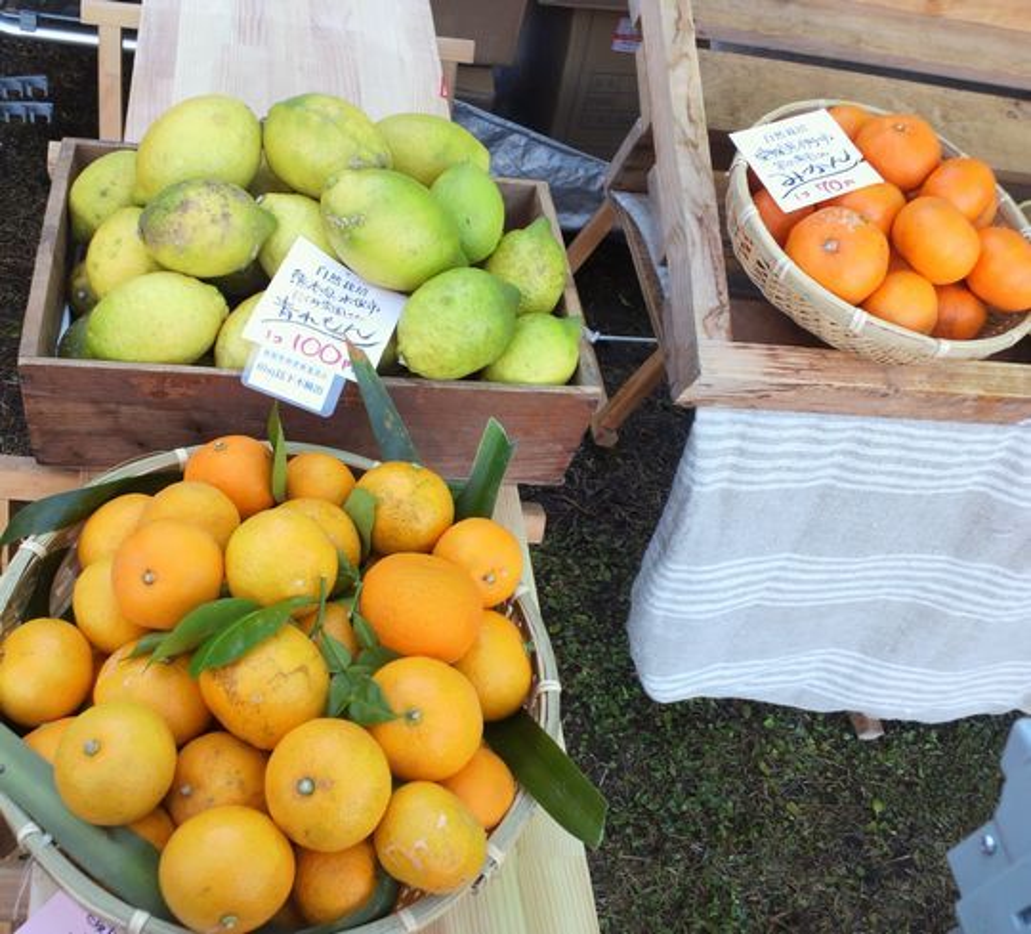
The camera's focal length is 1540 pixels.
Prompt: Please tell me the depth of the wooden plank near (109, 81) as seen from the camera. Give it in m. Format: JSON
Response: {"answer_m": 1.47}

